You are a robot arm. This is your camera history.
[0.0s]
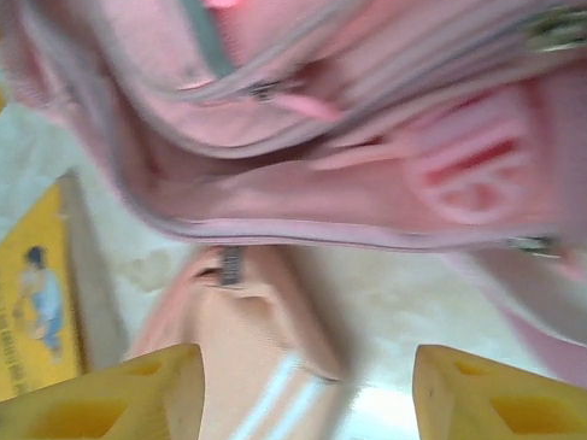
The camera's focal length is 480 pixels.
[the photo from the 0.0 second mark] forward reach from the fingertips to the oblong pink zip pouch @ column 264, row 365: 89 millimetres
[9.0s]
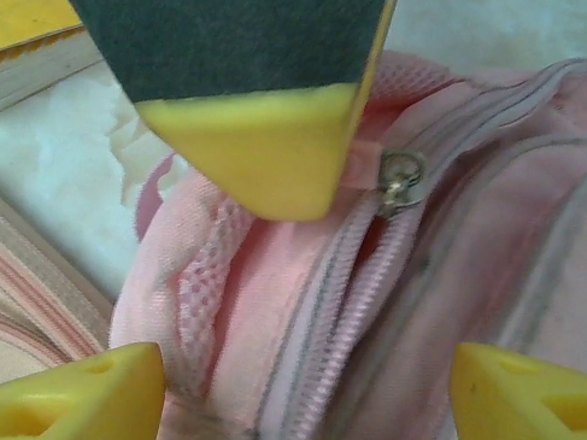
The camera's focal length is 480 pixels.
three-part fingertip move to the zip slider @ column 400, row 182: Right 20 millimetres, up 29 millimetres and forward 25 millimetres
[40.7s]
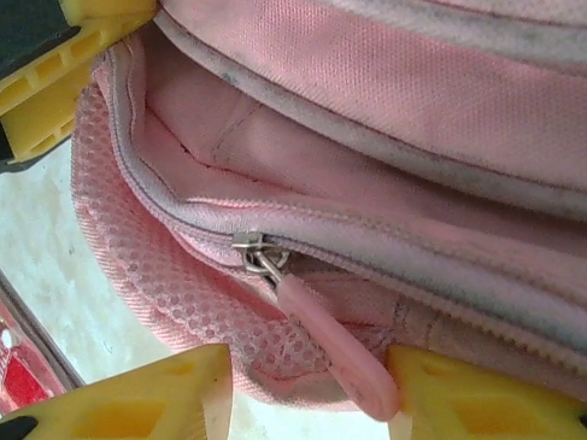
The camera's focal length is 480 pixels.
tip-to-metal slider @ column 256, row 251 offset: Left 10 millimetres, up 21 millimetres and forward 10 millimetres
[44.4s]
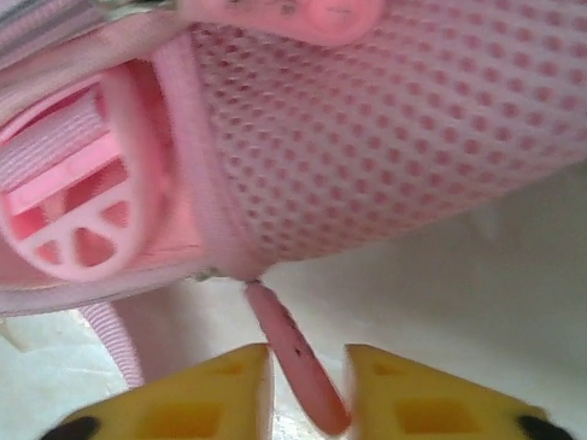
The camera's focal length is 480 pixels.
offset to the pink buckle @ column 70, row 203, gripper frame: Left 42 millimetres, up 35 millimetres and forward 5 millimetres
